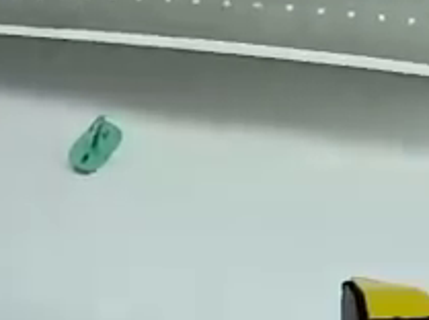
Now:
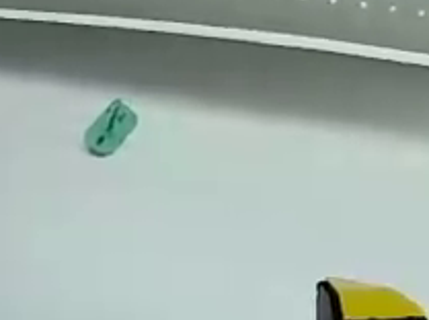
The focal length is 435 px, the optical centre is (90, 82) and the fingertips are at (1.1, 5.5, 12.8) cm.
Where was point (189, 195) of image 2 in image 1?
[177, 212]
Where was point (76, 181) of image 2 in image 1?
[62, 197]
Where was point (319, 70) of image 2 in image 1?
[308, 82]
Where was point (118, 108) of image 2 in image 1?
[102, 125]
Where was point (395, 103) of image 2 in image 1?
[387, 112]
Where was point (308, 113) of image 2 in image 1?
[298, 126]
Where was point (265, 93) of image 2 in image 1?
[253, 106]
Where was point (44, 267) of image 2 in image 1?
[29, 284]
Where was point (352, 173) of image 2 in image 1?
[343, 185]
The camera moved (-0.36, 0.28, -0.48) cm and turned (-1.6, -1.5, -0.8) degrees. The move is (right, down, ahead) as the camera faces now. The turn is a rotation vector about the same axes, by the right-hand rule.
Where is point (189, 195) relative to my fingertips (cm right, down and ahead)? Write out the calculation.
In image 1: (177, 212)
Lens distortion: small
With the camera's turn undone = (177, 212) rotated by (1.6, 1.5, 0.8) degrees = (186, 201)
Shift in y = 201 − 195 = 6 px, too small to triangulate
Estimated depth ≈ 26.4 cm
Right of the camera ≈ 6.3 cm
Down from the camera ≈ 7.2 cm
Offset = (right, down, depth) − fingertips = (6.3, 7.2, 26.4) − (1.1, 5.5, 12.8) = (5.2, 1.7, 13.6) cm
Between the fingers? no
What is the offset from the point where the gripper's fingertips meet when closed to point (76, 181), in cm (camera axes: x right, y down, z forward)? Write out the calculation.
In image 1: (62, 197)
Lens distortion: small
With the camera's turn undone = (62, 197) rotated by (1.6, 1.5, 0.8) degrees = (72, 184)
Shift in x = 72 − 76 = -4 px, too small to triangulate
Estimated depth ≈ 29.3 cm
Right of the camera = (x − centre x) × depth / focal length = (76 − 90) × 29.3 / 435 = -0.9 cm
Down from the camera = (y − centre y) × depth / focal length = (181 − 82) × 29.3 / 435 = 6.7 cm
Offset = (right, down, depth) − fingertips = (-0.9, 6.7, 29.3) − (1.1, 5.5, 12.8) = (-2.0, 1.2, 16.5) cm
Between the fingers? no
